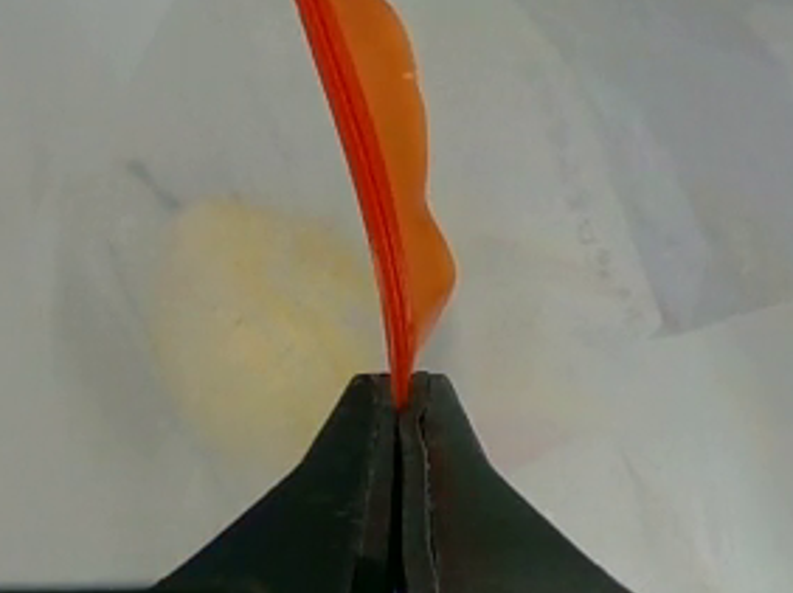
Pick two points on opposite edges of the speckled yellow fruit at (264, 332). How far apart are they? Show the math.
Real span ≈ 9.3 cm
Opposite edges: (233, 456), (295, 216)
Span in the image = √((295 - 233)² + (456 - 216)²) = 248 px
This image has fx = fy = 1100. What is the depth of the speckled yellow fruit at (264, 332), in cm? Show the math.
Depth = focal length × real span / span in the image = 1100 × 9.3 / 248 = 41.2 cm
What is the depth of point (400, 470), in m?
0.11
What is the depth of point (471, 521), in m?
0.10
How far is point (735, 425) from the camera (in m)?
0.43
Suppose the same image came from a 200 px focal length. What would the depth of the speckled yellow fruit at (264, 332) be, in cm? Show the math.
Depth = focal length × real span / span in the image = 200 × 9.3 / 248 = 7.5 cm
